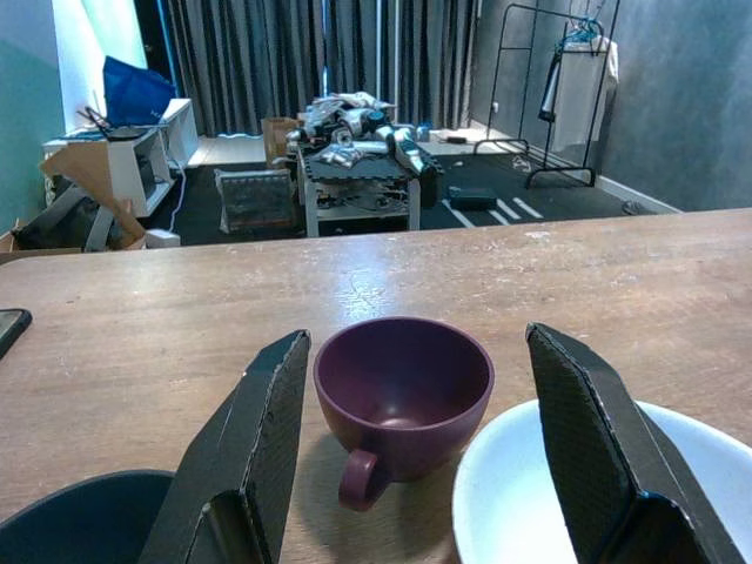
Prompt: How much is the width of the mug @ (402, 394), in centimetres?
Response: Approx. 9.0 centimetres

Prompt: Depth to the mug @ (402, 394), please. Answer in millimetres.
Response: Approx. 309 millimetres

